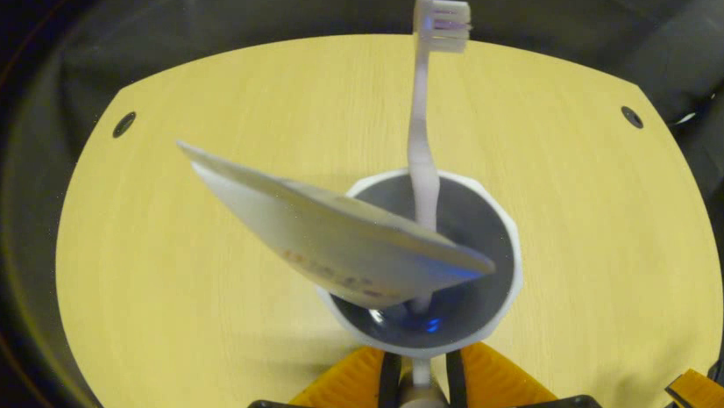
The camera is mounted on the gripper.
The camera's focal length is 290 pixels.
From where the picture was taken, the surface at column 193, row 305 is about 23.5 cm away.
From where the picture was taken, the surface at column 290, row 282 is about 24.5 cm away.
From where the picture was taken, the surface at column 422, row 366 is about 10.2 cm away.
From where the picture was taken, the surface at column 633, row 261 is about 22.4 cm away.
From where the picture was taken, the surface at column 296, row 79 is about 36.3 cm away.
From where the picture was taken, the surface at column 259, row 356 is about 21.9 cm away.
